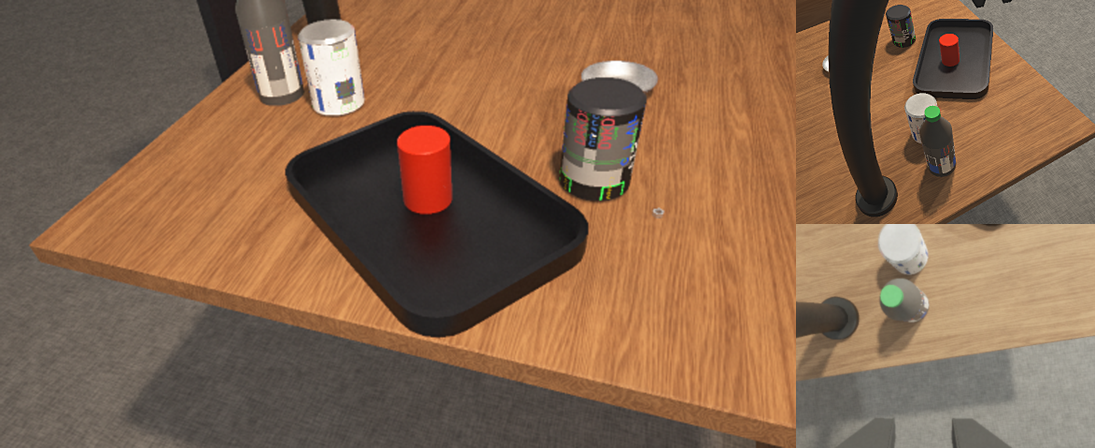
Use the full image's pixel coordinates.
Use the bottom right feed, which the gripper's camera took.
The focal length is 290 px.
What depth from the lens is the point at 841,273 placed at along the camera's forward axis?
1.937ft

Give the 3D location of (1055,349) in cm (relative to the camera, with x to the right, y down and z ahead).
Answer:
(44.9, 5.6, 123.2)

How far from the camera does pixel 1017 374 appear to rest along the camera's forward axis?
124.2 centimetres

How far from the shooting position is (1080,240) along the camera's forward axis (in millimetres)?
568

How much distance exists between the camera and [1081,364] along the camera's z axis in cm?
122.9

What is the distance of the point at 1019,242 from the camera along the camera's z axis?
57.3 cm

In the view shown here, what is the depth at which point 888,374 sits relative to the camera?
126.7cm

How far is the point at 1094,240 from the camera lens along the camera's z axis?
567 millimetres

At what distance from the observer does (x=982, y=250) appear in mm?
576

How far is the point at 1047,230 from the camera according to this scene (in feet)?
1.870
